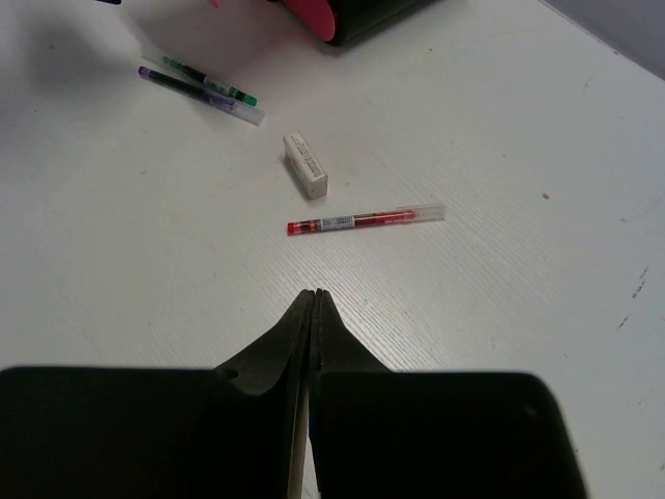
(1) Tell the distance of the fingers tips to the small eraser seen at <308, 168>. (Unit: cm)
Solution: 21.8
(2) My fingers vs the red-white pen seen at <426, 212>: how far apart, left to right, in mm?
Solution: 89 to the right
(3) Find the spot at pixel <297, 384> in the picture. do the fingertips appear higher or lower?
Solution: higher
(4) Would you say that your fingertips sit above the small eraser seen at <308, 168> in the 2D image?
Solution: no
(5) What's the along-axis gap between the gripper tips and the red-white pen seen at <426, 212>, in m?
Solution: 0.178
